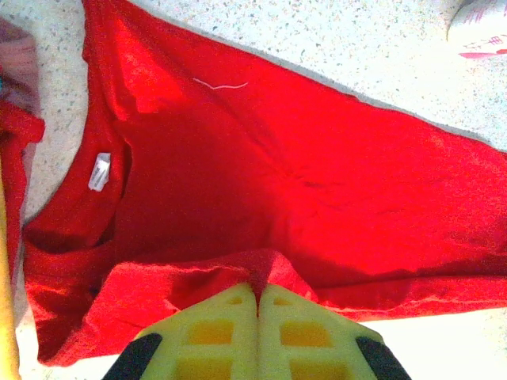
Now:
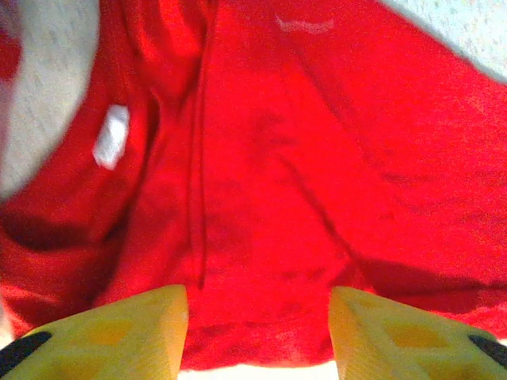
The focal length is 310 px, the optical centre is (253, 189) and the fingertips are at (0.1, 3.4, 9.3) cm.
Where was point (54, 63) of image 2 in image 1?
[61, 129]
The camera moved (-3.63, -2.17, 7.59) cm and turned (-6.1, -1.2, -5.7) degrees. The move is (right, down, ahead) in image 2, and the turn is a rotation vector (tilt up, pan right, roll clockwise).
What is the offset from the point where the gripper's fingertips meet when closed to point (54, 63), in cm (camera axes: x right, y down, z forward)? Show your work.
Same point in image 1: (61, 129)
Lens distortion: small, but there's too little parallax to triangulate reliably
Depth ≈ 14.8 cm
Right of the camera ≈ -9.7 cm
Down from the camera ≈ -6.1 cm
Offset = (right, down, depth) − fingertips = (-9.7, -6.1, 14.8) − (0.1, 3.4, 9.3) = (-9.8, -9.5, 5.5) cm
Between the fingers? no
